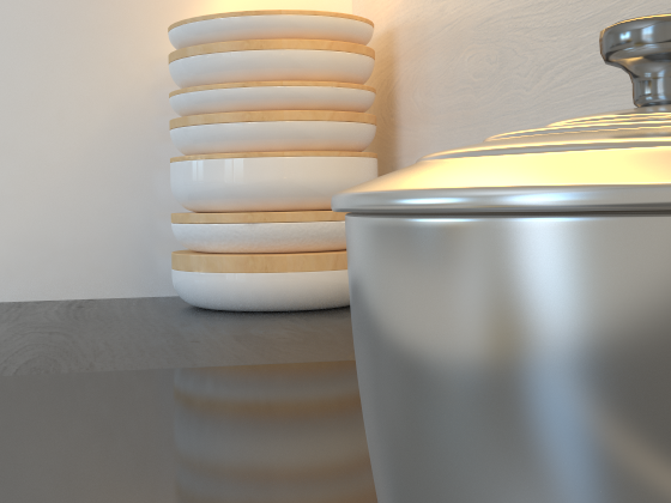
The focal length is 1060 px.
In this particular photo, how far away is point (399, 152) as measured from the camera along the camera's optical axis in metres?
1.34

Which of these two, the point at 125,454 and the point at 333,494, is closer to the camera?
the point at 333,494

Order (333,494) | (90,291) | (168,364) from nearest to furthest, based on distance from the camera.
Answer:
(333,494) < (168,364) < (90,291)

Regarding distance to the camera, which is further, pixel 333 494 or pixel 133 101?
pixel 133 101

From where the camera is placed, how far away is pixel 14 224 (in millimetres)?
1453

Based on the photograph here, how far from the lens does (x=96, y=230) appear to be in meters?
1.48

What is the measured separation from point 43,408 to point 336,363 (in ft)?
0.83

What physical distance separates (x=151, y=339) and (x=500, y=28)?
45 cm

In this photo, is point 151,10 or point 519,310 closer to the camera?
point 519,310

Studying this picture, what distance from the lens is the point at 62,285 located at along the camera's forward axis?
1.47 m

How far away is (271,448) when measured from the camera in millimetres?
558

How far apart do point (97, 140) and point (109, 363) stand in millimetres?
659

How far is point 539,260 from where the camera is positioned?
12.1 inches

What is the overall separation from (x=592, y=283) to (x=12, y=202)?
126 cm

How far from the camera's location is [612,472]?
305 millimetres

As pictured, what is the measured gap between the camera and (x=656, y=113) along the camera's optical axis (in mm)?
365

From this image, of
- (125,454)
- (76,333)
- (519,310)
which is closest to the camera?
(519,310)

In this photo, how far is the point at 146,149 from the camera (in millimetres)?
1489

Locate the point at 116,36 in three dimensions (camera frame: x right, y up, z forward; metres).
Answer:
(-0.31, 0.30, 1.47)

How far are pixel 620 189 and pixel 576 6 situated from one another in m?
0.60

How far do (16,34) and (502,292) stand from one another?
1267mm

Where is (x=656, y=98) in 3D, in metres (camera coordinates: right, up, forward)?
(0.12, 0.06, 0.40)

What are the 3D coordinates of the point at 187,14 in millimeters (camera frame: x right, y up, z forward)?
(-212, 340, 1493)
